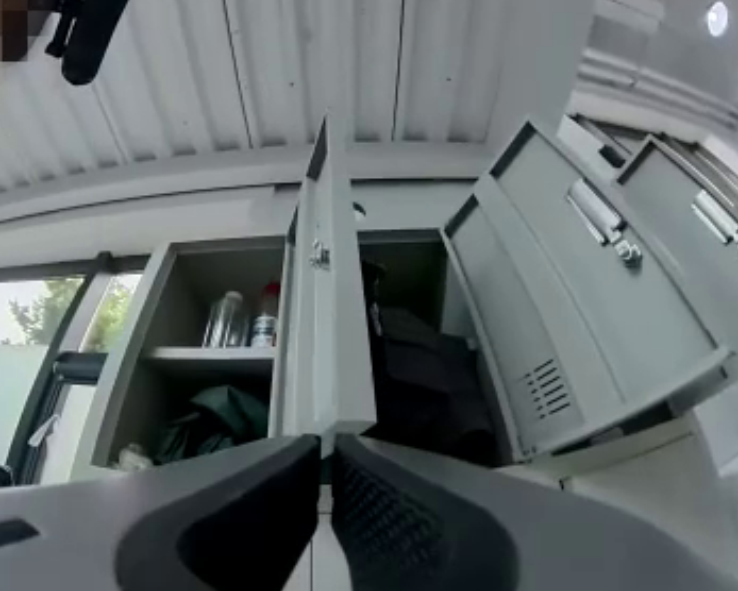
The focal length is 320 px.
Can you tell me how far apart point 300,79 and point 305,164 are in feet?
1.319

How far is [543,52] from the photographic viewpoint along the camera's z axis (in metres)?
1.133

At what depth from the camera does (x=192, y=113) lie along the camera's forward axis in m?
1.298

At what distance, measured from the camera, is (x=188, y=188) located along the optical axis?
1414mm

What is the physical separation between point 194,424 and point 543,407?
513 mm

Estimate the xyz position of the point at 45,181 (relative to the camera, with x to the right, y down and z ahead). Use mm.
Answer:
(-1975, -691, 1342)

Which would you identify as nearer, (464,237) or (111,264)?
(464,237)

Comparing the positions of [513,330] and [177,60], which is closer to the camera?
[513,330]

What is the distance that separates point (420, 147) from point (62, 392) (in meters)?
2.094

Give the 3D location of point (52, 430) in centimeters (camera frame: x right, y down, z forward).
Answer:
(-130.4, 59.6, 92.8)

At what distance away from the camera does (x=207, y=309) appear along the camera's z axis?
686 mm

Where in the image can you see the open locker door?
(328, 296)

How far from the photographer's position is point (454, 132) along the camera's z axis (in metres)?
1.587

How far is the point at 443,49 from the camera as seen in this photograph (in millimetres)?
1238

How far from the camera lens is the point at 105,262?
146.9 centimetres

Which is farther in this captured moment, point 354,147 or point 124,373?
point 354,147

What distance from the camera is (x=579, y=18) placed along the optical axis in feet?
3.075

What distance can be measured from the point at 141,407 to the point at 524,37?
1.867 m
